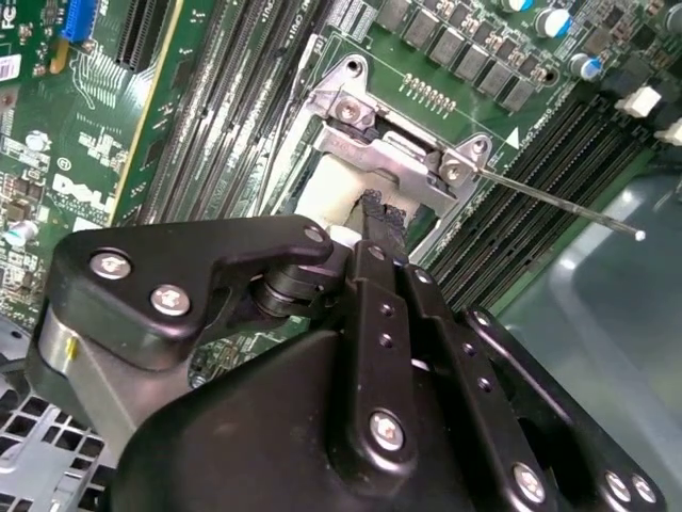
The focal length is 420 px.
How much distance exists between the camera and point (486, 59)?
0.139 m

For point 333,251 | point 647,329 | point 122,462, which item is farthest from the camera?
point 647,329

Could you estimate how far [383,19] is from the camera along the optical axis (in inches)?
5.22

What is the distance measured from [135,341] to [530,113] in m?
0.151

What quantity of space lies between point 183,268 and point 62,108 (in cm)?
12.0

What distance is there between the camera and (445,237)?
18.2cm

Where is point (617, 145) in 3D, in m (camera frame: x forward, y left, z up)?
(0.158, -0.105, 0.041)

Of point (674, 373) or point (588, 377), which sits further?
point (588, 377)

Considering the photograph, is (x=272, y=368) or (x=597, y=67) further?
(x=597, y=67)

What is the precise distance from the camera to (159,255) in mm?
78

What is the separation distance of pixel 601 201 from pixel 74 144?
0.212 m

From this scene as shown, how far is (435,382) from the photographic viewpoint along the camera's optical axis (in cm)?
9.0

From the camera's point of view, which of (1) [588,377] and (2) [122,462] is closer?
(2) [122,462]

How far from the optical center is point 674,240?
5.83 inches

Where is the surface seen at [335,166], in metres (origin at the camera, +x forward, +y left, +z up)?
(0.158, 0.002, 0.032)

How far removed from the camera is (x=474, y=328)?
0.114m

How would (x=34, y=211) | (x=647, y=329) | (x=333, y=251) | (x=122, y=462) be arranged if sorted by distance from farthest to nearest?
(x=34, y=211), (x=647, y=329), (x=333, y=251), (x=122, y=462)

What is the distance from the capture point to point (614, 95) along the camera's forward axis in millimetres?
135

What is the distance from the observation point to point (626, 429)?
13.3cm

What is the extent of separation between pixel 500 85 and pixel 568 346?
0.337 ft

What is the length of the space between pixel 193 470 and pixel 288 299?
5.9cm

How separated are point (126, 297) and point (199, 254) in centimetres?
2.0

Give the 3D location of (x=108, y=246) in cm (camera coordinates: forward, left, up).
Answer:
(7.4, 4.1, 0.1)
